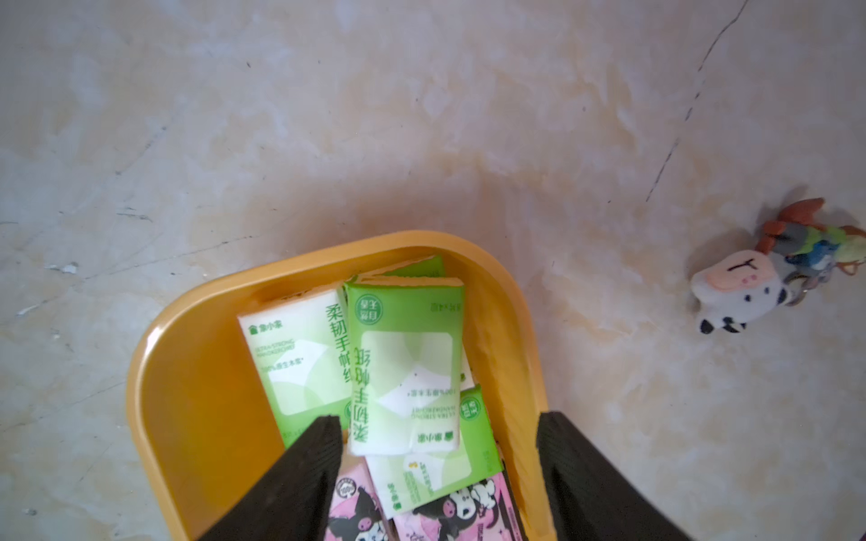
Tool tip moves 2 centimetres along its heading. Still short of the yellow-orange storage box at pixel (x=186, y=328) afterwards?
[A] No
[B] Yes
[B]
According to the camera on the gripper, do we move up or down to point at the yellow-orange storage box at pixel (x=186, y=328)?
[A] down
[B] up
[B]
Compared with the jaws, is the green packet at pixel (x=405, y=364) on the left or the right?
[A] left
[B] right
[A]
How far is the small keychain trinket at pixel (x=758, y=276) from my fingertips?
[A] 22.5 centimetres
[B] 14.7 centimetres
[A]
how far away is the green packet at pixel (x=405, y=364) from the camera in this shot
[A] 56.3 centimetres
[B] 13.2 centimetres
[C] 27.3 centimetres
[D] 116.4 centimetres
[B]
In image terms, is the yellow-orange storage box at pixel (x=186, y=328) left of the end effector?
[A] No
[B] Yes
[B]
